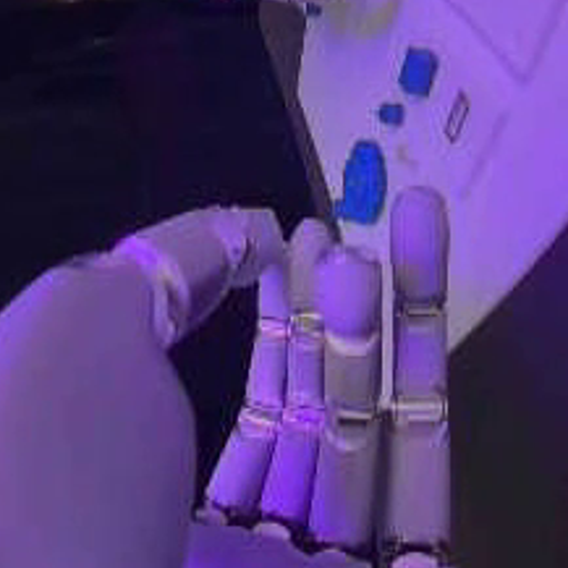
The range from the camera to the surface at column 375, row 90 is 0.30 metres.
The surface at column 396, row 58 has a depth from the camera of 0.26 metres.
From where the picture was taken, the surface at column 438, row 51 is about 0.21 metres away.
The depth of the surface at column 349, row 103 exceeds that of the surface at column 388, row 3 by 0.10 metres.
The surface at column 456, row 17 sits 0.19 metres from the camera.
